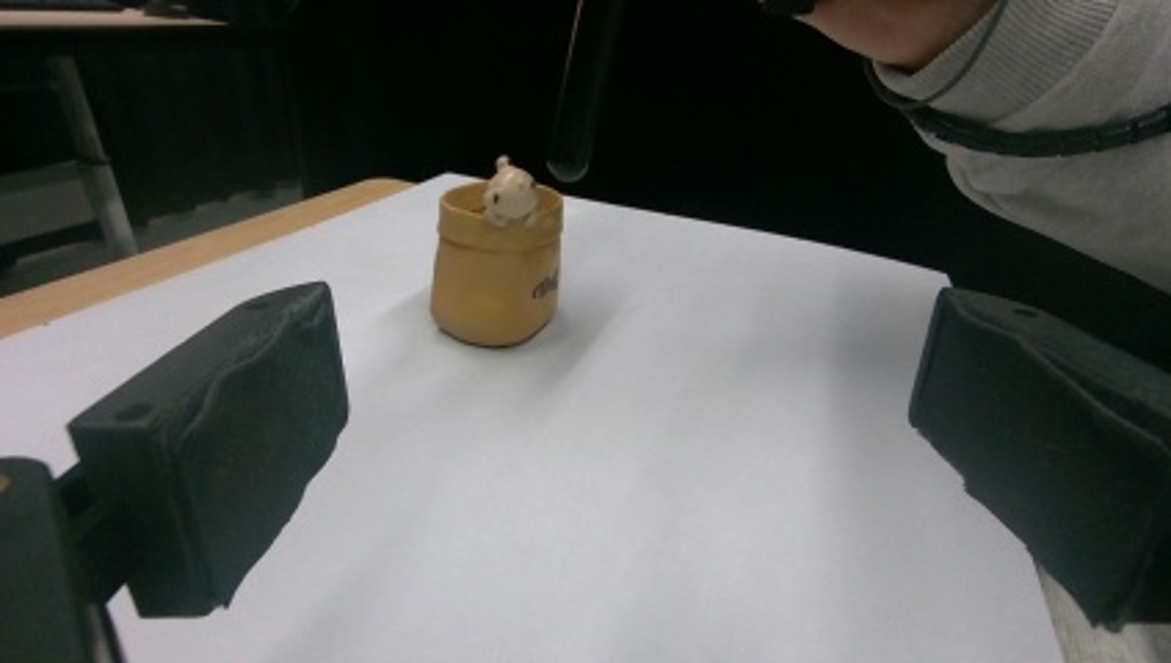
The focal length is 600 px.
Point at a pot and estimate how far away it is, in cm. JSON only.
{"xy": [498, 272], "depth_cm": 32.5}
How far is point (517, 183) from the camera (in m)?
0.301
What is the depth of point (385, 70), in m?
1.177
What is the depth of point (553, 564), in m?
0.218
